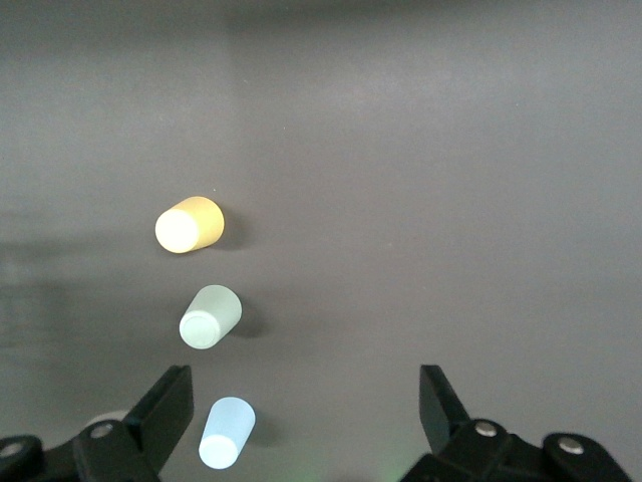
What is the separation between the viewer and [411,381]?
62.4cm

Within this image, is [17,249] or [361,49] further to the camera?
[17,249]

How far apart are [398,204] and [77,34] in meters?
0.500

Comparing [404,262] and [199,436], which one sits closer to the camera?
[404,262]

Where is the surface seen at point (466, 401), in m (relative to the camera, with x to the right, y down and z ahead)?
(0.234, 0.259, 0.630)

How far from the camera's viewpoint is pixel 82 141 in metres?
0.553

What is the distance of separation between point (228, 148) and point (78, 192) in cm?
23.4

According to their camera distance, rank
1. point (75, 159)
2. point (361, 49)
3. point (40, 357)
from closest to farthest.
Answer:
1. point (361, 49)
2. point (75, 159)
3. point (40, 357)

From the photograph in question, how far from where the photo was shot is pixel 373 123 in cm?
54.2

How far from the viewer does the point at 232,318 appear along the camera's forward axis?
56.6 cm

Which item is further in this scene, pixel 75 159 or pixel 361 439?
pixel 361 439

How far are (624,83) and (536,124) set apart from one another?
12.5 centimetres

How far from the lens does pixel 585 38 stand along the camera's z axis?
0.515 m

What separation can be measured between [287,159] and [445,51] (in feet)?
0.852

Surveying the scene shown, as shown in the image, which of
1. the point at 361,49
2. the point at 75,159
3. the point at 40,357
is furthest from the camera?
the point at 40,357

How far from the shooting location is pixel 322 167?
55.5cm

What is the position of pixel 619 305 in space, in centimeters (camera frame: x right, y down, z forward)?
(45.5, 9.7, 59.2)

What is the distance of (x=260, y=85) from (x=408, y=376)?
0.493 m

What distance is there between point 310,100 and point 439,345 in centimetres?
41.8

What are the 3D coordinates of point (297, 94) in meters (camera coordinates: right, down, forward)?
(-0.036, -0.204, 0.535)

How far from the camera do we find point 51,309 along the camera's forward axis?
60.7 cm

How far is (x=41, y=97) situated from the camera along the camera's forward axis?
54.1 cm

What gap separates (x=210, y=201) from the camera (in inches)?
22.30
